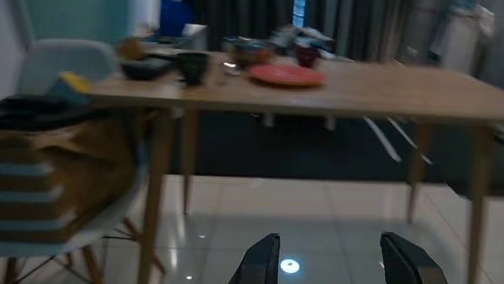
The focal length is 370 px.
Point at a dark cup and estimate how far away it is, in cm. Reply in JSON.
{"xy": [192, 63], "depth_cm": 86.3}
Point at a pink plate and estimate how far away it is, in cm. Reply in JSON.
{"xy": [289, 75], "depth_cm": 101.6}
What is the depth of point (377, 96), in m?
0.94
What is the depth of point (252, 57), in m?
1.08
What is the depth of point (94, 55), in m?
1.00
